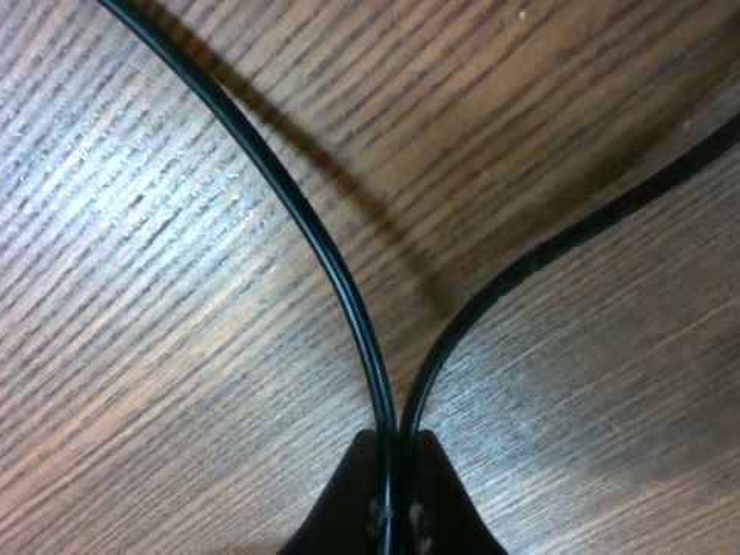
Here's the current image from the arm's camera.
Operator: What depth would a depth sensor at the camera report for pixel (x=598, y=273)?
(A) 9 cm
(B) 4 cm
Robot: A
Operator: How far is pixel (x=333, y=127) from me, looking through this camera?
(A) 5 cm
(B) 3 cm
(C) 15 cm
(D) 8 cm
Robot: D
Operator: At what distance from the camera does pixel (x=679, y=45) appear?
(A) 7 cm
(B) 16 cm
Robot: A
Operator: Compute the norm of the vector from pixel (x=306, y=524) to pixel (x=598, y=273).
(A) 28 cm
(B) 57 cm
(C) 14 cm
(D) 7 cm
Robot: D
Operator: Which is further into the scene, pixel (x=306, y=524) or pixel (x=386, y=341)?
(A) pixel (x=306, y=524)
(B) pixel (x=386, y=341)
Robot: B
Operator: Need to know if pixel (x=393, y=70) is further from the camera than pixel (x=722, y=524).
(A) No
(B) Yes
Robot: A
